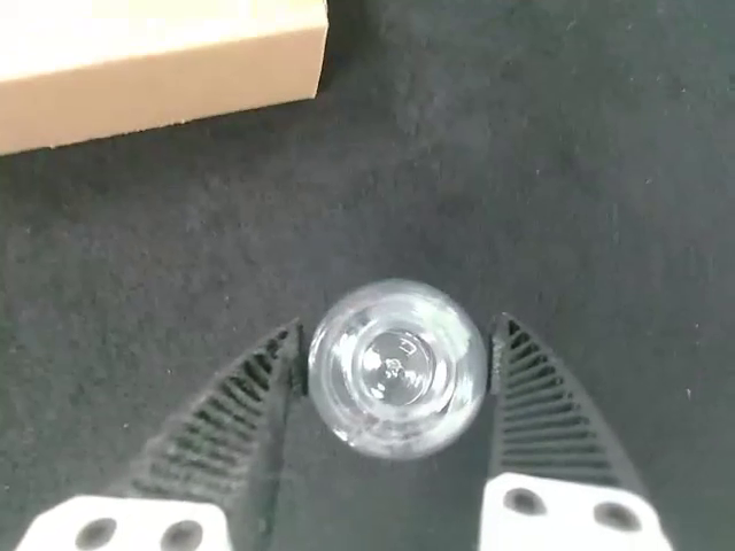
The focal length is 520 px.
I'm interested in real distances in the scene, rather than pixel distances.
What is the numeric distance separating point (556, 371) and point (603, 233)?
0.131 m

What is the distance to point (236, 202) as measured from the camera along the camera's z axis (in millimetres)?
203

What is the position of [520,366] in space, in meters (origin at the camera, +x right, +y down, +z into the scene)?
(0.034, 0.021, 0.113)

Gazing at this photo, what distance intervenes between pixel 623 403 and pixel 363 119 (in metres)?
0.156

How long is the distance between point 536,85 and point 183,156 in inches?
5.84

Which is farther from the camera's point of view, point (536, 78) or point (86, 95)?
point (536, 78)

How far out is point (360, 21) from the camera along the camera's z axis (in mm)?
215

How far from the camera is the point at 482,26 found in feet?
0.723

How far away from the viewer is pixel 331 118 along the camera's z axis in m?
0.210

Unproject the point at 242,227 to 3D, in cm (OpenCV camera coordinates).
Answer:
(-4.6, -1.7, 20.2)

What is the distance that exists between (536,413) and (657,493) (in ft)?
0.510

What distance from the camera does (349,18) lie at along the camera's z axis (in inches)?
8.44

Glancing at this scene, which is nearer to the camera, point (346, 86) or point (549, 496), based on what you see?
point (549, 496)

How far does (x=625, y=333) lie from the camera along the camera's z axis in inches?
8.47

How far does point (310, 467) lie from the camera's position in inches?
7.74

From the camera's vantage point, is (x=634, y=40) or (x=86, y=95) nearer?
(x=86, y=95)

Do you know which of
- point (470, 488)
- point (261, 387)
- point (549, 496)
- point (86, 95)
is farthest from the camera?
point (470, 488)

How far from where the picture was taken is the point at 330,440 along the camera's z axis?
0.198 meters

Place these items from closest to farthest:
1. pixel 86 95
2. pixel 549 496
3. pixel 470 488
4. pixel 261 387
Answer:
1. pixel 549 496
2. pixel 261 387
3. pixel 86 95
4. pixel 470 488

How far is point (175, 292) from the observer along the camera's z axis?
19.7 centimetres

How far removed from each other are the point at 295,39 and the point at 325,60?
0.169ft

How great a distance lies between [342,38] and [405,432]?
16.3 cm

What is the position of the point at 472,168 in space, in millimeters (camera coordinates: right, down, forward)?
(46, -42, 215)
